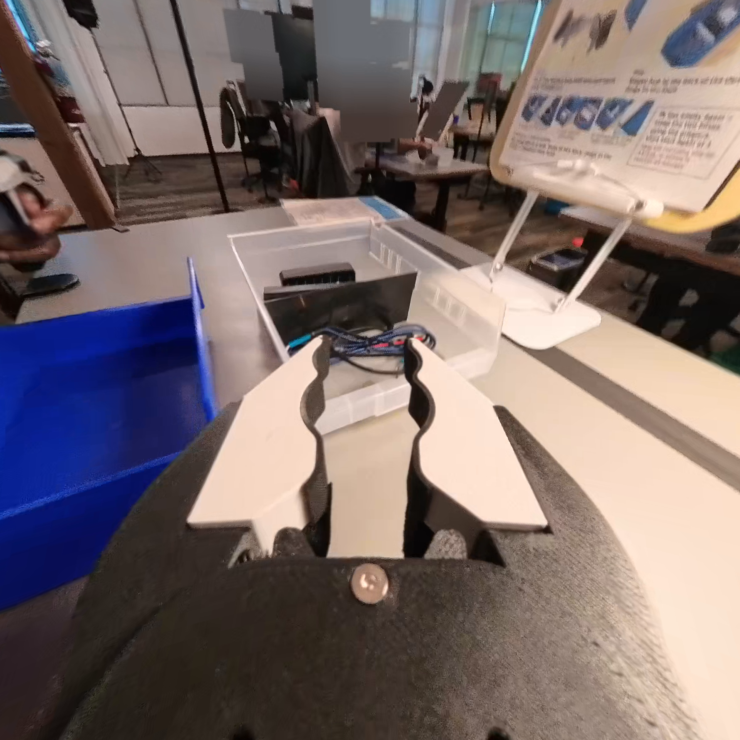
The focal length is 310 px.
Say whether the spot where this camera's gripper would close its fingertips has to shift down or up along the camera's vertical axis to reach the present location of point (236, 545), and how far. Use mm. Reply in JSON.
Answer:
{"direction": "down", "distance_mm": 47}

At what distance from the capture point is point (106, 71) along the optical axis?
14.943ft

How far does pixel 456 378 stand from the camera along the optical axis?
109 mm

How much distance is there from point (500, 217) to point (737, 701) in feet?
13.917

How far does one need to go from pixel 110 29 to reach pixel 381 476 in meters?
7.642

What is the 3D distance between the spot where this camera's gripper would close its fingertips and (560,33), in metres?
0.542

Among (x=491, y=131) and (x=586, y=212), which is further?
(x=491, y=131)

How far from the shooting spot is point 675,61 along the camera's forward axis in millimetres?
310

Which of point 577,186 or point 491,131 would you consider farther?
point 491,131

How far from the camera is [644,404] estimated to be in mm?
340

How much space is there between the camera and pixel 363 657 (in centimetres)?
4.3

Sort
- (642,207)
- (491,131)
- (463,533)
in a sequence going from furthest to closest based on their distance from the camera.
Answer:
1. (491,131)
2. (642,207)
3. (463,533)

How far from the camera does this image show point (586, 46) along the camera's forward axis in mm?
374

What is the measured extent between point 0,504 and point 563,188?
66.5 cm

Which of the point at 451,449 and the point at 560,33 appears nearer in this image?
the point at 451,449

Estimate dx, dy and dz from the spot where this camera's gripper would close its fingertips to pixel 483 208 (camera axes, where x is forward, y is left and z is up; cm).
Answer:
(374.8, -142.3, 201.8)

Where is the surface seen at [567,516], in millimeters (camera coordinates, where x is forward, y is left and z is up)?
(66, -42, -31)

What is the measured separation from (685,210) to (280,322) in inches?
17.65

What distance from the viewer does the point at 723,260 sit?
1073 millimetres

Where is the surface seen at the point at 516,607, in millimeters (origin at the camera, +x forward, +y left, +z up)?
(49, -23, -37)

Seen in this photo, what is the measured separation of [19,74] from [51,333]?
9.284ft

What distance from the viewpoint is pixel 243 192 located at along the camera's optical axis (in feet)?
13.841

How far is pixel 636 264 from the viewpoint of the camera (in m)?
1.378

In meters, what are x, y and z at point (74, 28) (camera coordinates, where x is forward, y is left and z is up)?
(4.206, 3.997, 4.628)

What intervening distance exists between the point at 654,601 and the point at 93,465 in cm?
44.2

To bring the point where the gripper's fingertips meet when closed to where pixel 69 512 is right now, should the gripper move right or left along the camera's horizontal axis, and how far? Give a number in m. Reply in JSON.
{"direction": "left", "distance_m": 0.153}

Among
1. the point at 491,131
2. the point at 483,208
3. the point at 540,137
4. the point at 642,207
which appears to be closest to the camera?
the point at 642,207
